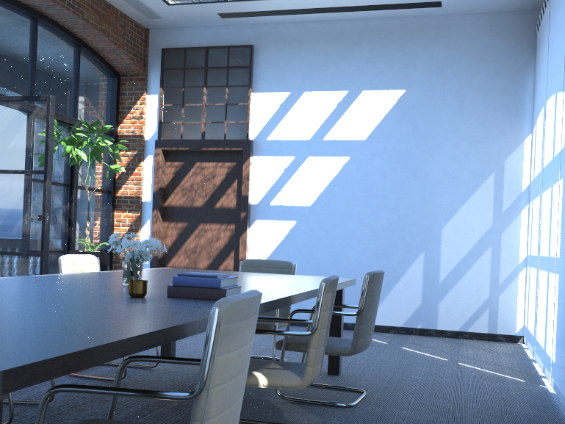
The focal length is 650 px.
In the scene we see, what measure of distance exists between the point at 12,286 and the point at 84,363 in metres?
1.96

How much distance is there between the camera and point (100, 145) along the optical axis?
27.5 ft

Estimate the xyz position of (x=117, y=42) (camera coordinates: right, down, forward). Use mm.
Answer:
(-2130, -2182, 8534)

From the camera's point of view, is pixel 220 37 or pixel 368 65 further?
pixel 220 37

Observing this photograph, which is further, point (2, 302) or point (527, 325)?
point (527, 325)

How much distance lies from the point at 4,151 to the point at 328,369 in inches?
158

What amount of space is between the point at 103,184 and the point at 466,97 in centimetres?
497

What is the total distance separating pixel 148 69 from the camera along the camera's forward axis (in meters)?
9.28

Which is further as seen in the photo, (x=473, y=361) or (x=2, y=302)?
(x=473, y=361)

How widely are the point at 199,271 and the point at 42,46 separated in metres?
3.89

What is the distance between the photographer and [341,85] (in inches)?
335

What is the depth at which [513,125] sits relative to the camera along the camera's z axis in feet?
25.9

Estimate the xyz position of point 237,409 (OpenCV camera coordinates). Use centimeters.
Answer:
(-15, 67, 219)

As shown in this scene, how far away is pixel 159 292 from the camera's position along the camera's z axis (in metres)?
3.34

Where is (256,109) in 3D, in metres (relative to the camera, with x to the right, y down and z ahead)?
(-0.35, -1.37, 8.81)

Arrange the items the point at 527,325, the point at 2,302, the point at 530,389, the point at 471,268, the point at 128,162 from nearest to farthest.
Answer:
the point at 2,302 < the point at 530,389 < the point at 527,325 < the point at 471,268 < the point at 128,162

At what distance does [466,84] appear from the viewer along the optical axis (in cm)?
807

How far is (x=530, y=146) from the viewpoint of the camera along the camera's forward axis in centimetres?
783

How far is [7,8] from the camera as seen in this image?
7.20 m

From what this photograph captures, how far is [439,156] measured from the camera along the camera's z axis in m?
8.11

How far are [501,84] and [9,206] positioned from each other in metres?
5.79

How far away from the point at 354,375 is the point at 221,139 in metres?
4.39

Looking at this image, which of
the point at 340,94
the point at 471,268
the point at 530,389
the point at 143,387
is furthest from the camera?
the point at 340,94
